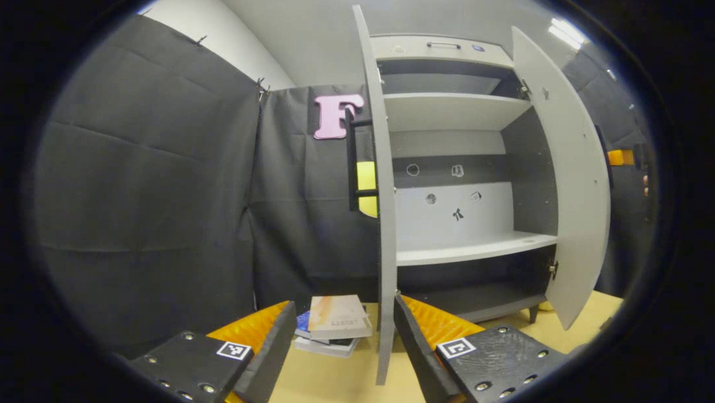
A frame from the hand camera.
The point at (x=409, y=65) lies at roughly 52.2 centimeters from the camera.
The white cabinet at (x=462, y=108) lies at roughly 53.7 centimeters from the camera.
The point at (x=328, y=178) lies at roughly 96.3 centimeters from the camera.
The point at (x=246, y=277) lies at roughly 81.8 centimeters from the camera.
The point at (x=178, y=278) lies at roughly 48.3 centimeters from the camera.
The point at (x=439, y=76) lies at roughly 56.8 centimeters from the camera.
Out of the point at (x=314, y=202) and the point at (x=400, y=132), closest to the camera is the point at (x=400, y=132).
